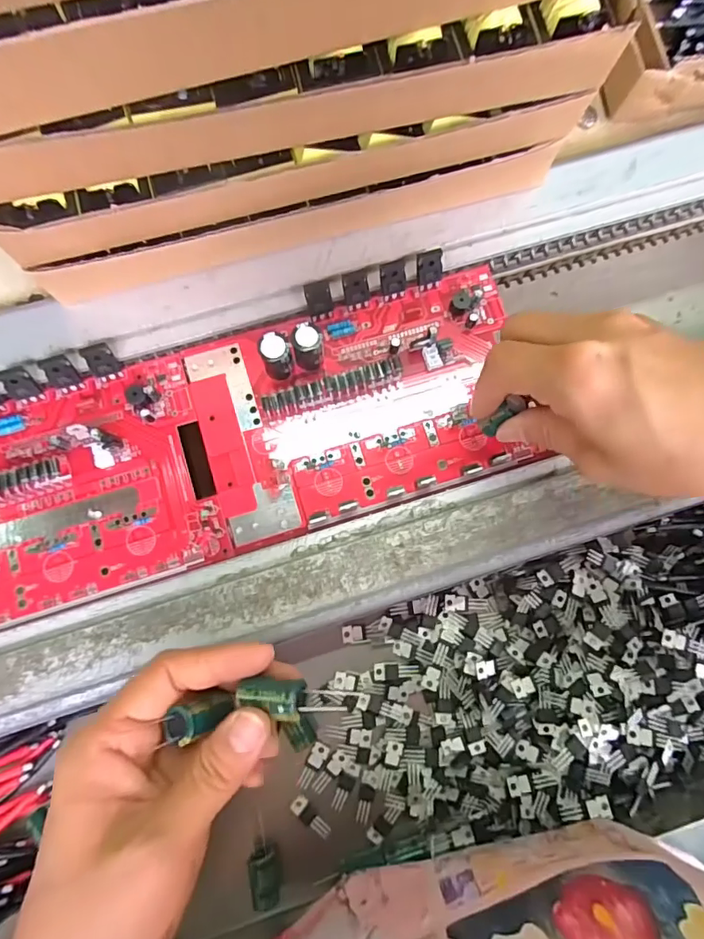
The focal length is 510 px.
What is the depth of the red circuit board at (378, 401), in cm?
30.1
